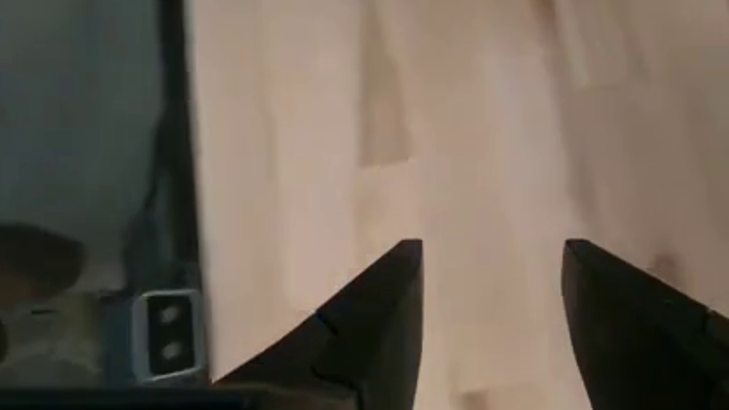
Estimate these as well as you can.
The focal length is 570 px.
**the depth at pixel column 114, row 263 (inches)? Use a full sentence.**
Along the camera's viewing axis, pixel column 114, row 263 is 14.5 inches out.

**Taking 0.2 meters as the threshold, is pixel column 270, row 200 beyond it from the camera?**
yes

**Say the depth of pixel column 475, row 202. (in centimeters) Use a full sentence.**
From the lens, pixel column 475, row 202 is about 30.1 centimeters away.

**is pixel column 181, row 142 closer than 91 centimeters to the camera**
yes

